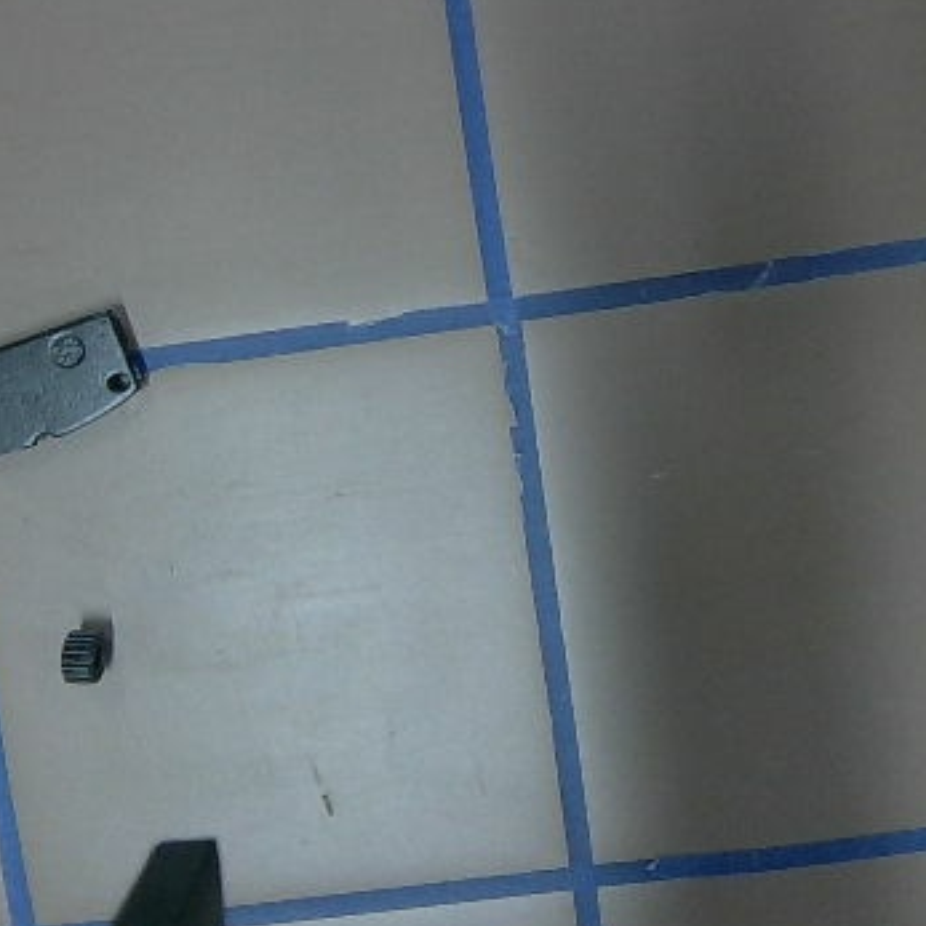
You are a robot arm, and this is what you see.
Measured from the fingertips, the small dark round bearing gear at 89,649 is 0.389 m away.
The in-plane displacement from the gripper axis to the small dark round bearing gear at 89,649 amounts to 0.180 m to the left and 0.076 m down.
